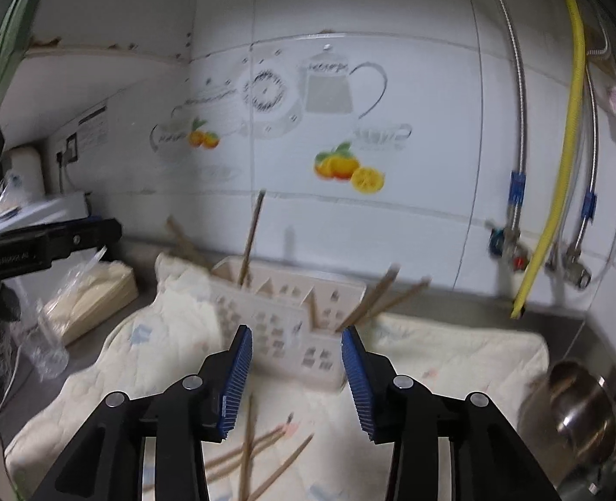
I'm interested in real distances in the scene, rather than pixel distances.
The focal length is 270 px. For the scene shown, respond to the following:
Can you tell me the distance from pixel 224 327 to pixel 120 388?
19.6 centimetres

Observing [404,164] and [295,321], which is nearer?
[295,321]

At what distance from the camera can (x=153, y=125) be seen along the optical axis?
1.372 ft

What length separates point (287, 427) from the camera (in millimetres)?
271

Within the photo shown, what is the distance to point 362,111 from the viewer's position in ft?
1.04

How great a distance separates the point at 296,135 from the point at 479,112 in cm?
26.3

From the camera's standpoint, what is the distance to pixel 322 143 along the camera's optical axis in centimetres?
35.3

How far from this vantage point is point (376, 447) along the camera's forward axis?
244 mm

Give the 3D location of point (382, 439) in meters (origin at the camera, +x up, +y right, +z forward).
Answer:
(-0.054, 0.022, 0.061)

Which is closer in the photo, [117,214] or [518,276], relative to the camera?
[518,276]

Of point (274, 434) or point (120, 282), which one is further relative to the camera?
point (120, 282)

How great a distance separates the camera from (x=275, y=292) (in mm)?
362

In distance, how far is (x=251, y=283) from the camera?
0.37 meters

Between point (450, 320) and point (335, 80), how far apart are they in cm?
38.7

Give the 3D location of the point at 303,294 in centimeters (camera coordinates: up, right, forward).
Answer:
(-5.7, -0.6, 34.6)

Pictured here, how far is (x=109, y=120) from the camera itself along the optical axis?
0.44 m

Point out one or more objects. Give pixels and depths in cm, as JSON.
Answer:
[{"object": "cloth", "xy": [447, 356], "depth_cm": 35.4}]

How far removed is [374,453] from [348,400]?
88 millimetres
